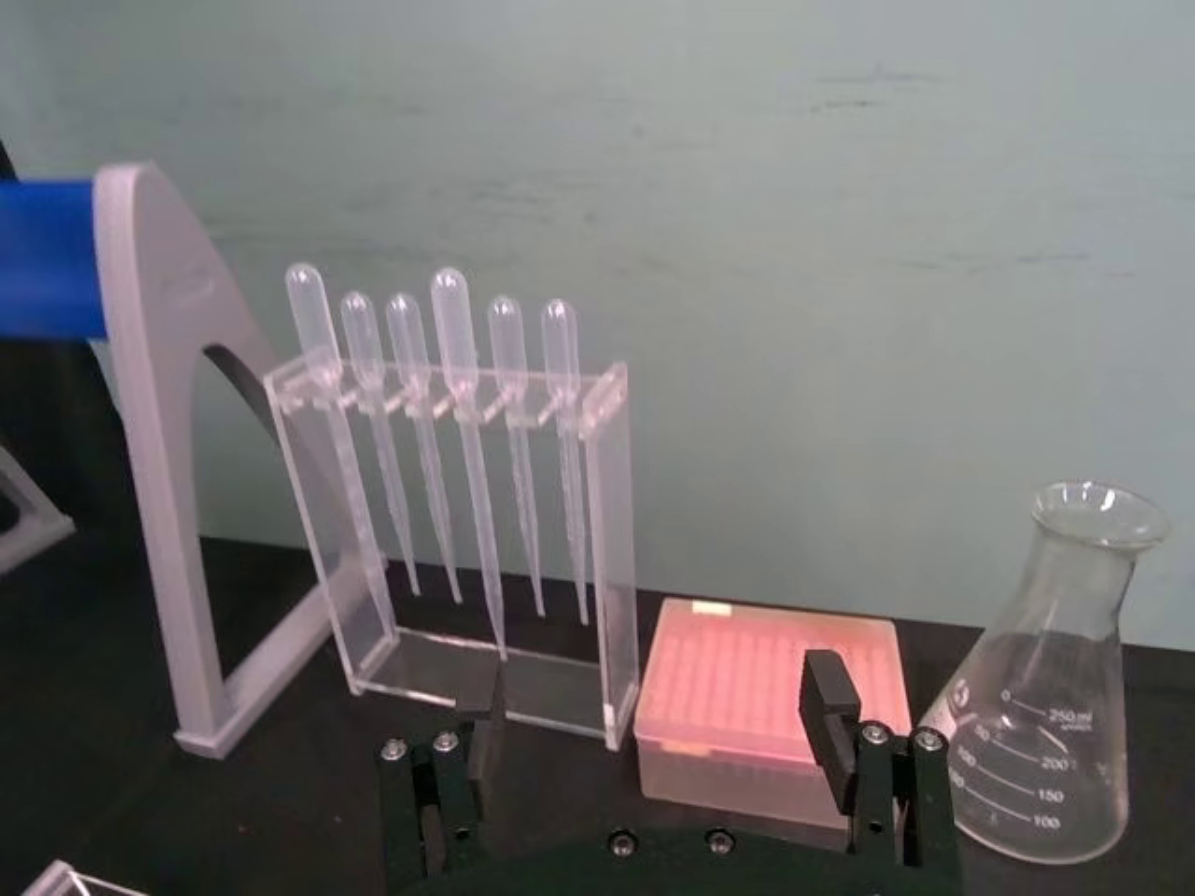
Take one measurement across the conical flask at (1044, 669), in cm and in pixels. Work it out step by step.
Actual span ≈ 15.6 cm
Edge pixels: (1020, 859), (1069, 482)
Apparent span = sqrt((1069 - 1020)^2 + (859 - 482)^2) = 380 px
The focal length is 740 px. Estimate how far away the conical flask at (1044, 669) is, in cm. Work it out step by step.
Distance = focal length * actual span / apparent span = 740 * 15.6 / 380 = 30.4 cm
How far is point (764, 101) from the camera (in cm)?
58.7
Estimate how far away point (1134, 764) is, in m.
0.340
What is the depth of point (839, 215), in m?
0.616
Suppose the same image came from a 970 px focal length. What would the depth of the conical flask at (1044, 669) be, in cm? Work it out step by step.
Distance = focal length * actual span / apparent span = 970 * 15.6 / 380 = 39.8 cm
